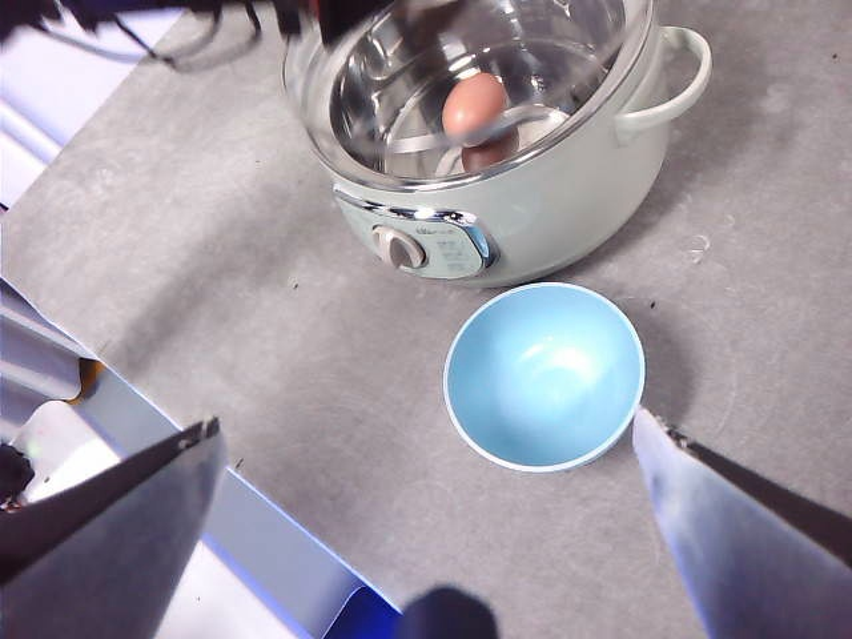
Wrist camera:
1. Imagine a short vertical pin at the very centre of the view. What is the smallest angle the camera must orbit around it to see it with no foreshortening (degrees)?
55
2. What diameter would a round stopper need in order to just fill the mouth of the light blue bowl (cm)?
11.1
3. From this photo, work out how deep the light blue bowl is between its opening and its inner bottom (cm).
4.5
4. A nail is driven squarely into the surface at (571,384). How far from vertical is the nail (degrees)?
6
